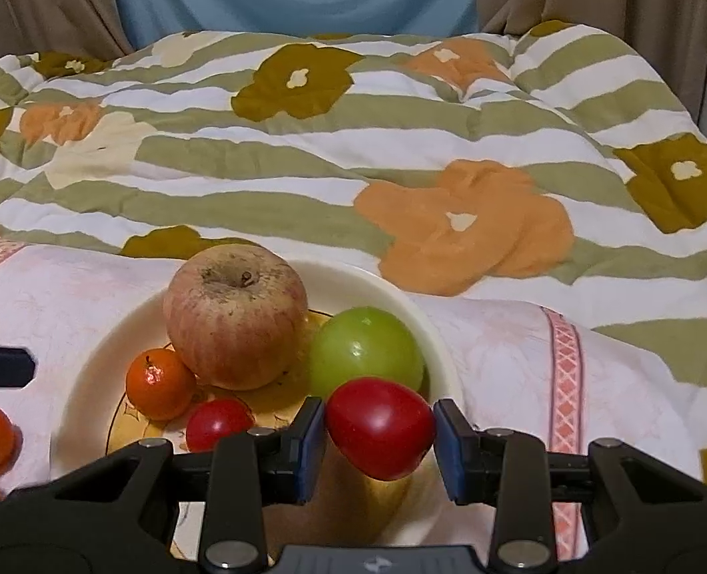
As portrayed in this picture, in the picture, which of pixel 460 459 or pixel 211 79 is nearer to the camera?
pixel 460 459

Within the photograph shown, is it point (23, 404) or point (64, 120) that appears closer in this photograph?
point (23, 404)

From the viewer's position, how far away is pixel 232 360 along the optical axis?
214 mm

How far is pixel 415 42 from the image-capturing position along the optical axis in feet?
3.573

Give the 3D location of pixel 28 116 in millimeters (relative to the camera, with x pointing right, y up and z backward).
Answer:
(-762, 399, -929)

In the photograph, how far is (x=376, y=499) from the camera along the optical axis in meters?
0.189

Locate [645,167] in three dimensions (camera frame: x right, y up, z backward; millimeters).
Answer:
(448, 187, -657)

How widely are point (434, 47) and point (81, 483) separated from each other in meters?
1.078

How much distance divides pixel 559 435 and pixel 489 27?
3.702 ft

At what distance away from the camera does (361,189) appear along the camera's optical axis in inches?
26.23

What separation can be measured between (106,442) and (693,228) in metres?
0.664

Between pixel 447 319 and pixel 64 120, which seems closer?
pixel 447 319

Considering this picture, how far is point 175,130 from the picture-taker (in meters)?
0.846

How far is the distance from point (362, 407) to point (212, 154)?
0.723m

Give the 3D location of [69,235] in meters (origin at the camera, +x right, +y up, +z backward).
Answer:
(-0.462, 0.085, -0.711)

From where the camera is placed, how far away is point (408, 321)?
24.1cm

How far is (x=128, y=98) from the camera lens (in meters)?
0.957

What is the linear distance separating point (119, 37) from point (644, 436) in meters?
1.694

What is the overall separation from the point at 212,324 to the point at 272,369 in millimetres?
36

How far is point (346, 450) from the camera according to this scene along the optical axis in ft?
0.434

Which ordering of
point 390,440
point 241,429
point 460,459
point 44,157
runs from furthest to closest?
point 44,157, point 241,429, point 390,440, point 460,459

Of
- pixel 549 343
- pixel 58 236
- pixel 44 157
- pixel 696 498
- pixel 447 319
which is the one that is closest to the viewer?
pixel 696 498

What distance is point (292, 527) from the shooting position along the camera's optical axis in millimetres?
169
